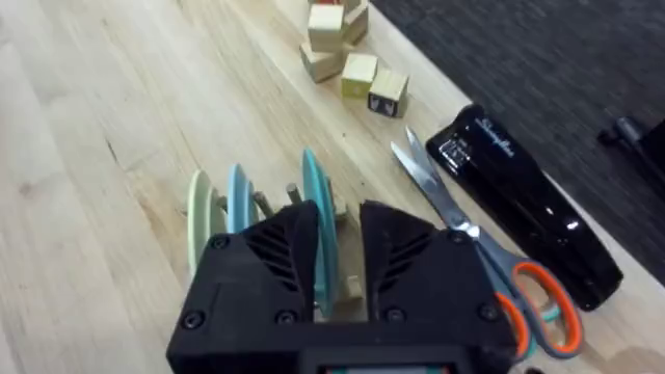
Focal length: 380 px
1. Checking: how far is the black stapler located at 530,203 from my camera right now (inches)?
Roughly 11.1 inches from the viewpoint.
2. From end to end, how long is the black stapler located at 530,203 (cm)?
Maybe 17.0 centimetres.
